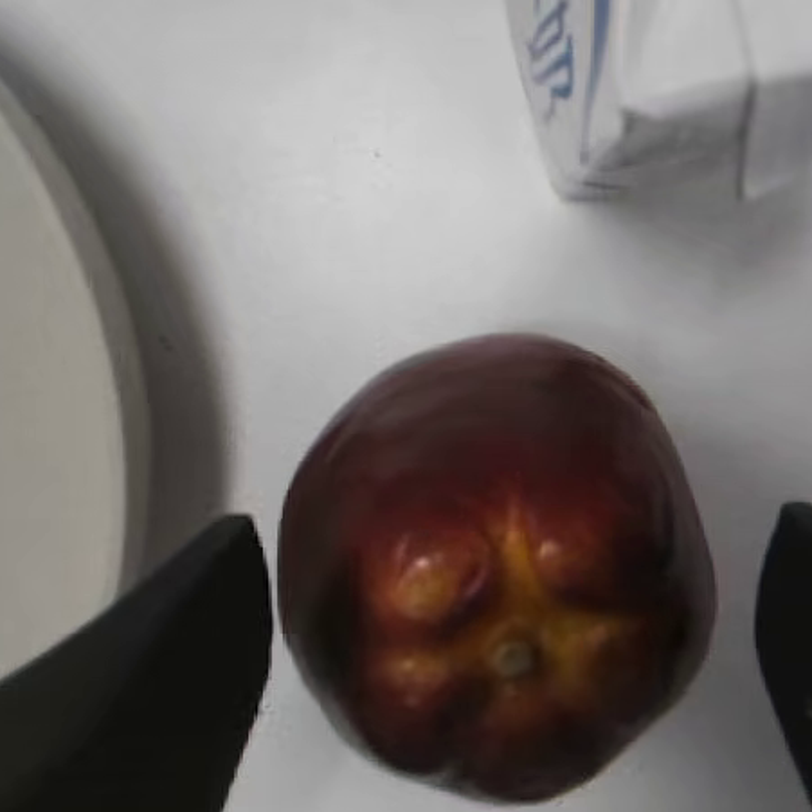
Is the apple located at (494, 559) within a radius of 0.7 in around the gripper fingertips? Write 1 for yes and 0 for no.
0

